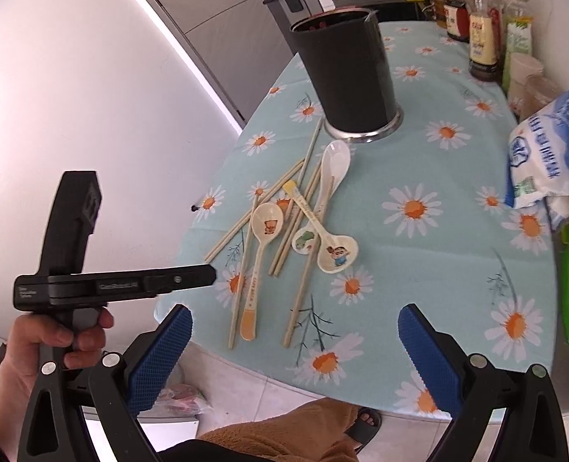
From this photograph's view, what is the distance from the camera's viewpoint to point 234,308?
0.865ft

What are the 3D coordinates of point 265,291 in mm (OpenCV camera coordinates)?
(-21, 64, 264)

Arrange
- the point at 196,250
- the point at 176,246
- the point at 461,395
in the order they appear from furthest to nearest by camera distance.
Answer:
the point at 176,246 > the point at 196,250 > the point at 461,395

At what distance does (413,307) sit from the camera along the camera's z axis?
97mm

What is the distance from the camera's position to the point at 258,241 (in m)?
0.30

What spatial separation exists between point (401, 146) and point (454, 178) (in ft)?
0.26

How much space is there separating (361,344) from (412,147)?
235 millimetres

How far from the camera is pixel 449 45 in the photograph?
367mm

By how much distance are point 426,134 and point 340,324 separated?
25.4 centimetres

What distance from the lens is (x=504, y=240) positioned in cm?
17.7

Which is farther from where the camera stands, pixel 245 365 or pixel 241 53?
pixel 241 53

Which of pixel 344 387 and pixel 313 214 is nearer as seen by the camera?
pixel 344 387

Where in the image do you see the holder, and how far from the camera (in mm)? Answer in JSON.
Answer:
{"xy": [346, 73], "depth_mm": 238}

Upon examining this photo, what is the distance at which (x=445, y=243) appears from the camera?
0.676ft

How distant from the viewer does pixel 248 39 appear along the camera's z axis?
3.801 ft

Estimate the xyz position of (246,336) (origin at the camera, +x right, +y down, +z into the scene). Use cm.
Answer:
(-3.9, 10.7, 24.2)

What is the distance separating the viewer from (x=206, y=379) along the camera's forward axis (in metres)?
1.17

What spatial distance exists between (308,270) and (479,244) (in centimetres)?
17.3
